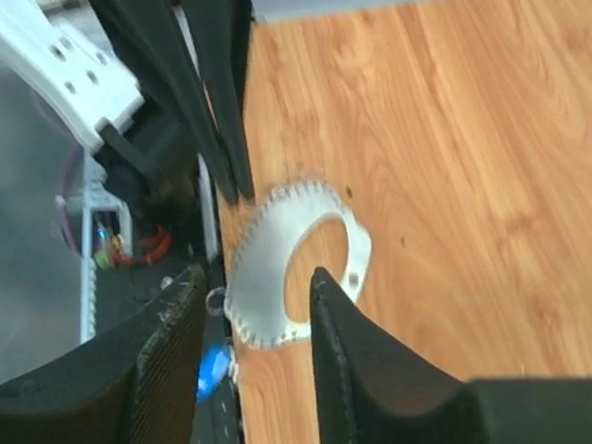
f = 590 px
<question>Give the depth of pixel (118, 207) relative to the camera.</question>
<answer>582 millimeters.</answer>
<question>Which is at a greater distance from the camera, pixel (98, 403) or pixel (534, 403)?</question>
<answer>Pixel (98, 403).</answer>
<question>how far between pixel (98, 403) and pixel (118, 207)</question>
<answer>543 millimeters.</answer>
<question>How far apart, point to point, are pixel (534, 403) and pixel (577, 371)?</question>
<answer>522 millimeters.</answer>
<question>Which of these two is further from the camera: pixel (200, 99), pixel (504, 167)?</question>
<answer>Pixel (504, 167).</answer>
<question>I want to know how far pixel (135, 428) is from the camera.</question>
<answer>74 millimeters.</answer>
